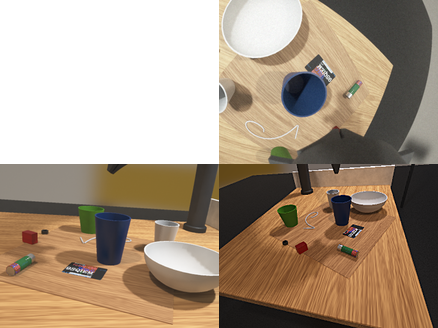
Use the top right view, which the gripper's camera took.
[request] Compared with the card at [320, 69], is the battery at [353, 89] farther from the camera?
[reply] Yes.
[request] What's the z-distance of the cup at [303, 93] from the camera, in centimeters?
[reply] 27 cm or so.
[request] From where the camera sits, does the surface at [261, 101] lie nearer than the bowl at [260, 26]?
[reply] No.
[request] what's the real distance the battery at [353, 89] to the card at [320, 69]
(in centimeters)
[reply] The distance is about 13 cm.
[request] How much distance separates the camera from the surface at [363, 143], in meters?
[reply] It's about 0.04 m away.
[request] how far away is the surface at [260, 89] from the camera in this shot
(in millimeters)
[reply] It's 240 mm away.
